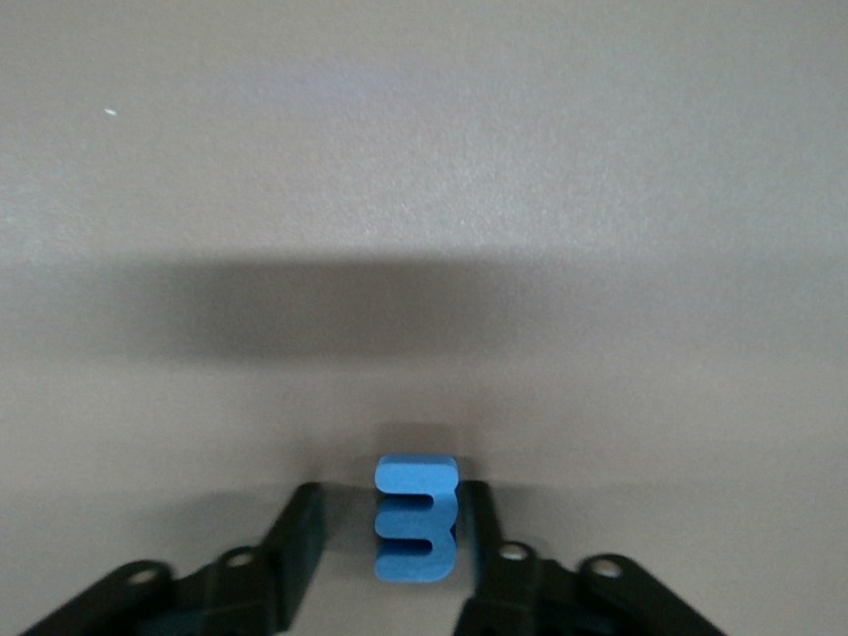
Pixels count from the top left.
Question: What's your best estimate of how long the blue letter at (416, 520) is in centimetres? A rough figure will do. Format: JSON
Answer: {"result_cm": 4}

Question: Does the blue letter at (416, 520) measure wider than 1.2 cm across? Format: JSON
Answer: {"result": true}

